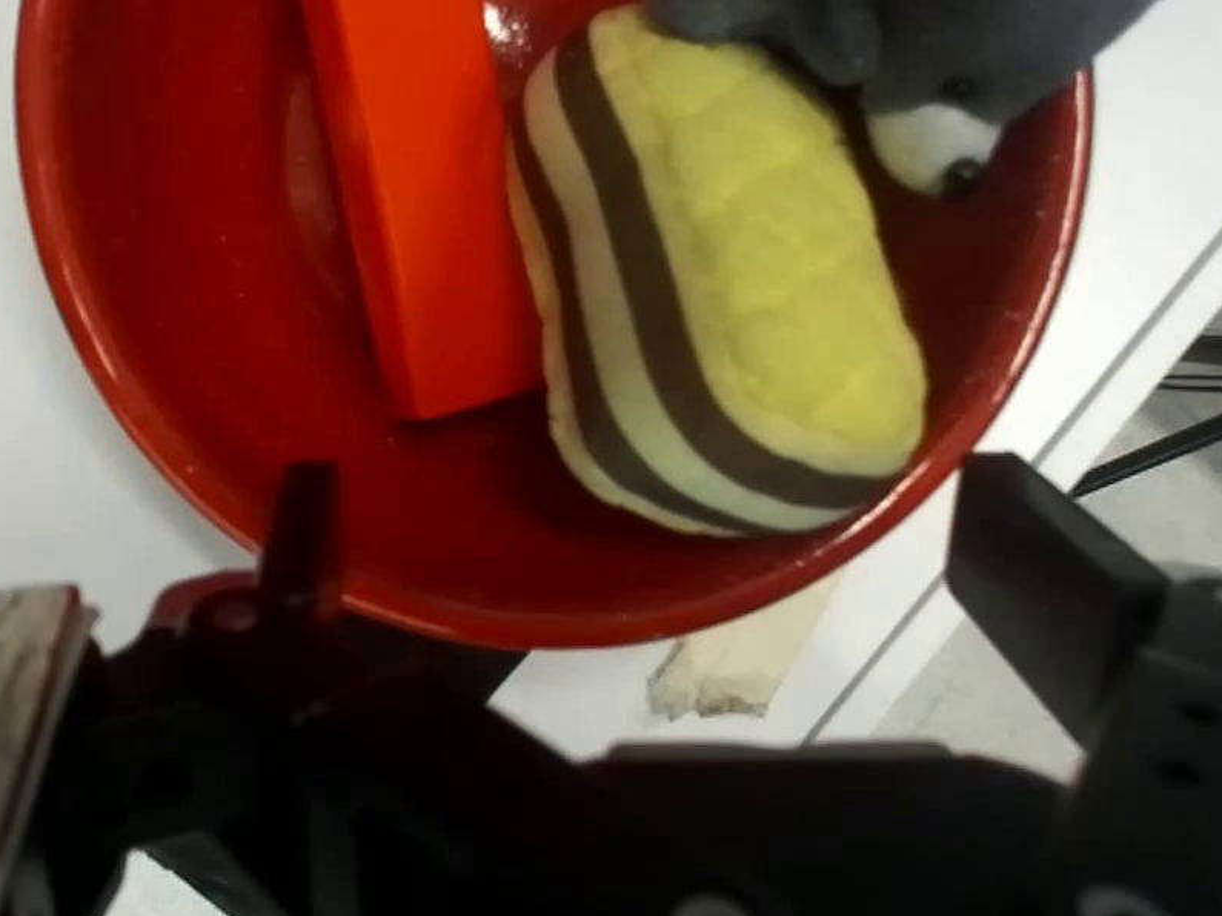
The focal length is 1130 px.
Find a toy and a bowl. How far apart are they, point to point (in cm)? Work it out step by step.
Toy: at (732, 352), depth ≈ 16.0 cm
Bowl: at (172, 145), depth ≈ 19.0 cm
Offset in the image plane ≈ 9.4 cm
Depth offset = 19.0 - 16.0 = 3.0 cm
Distance = √(offset in the image plane² + depth offset²) = √(9.4² + 3.0²) = 9.9 cm
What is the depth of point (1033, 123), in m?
0.17
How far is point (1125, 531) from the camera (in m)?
1.21
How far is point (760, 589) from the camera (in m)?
0.18
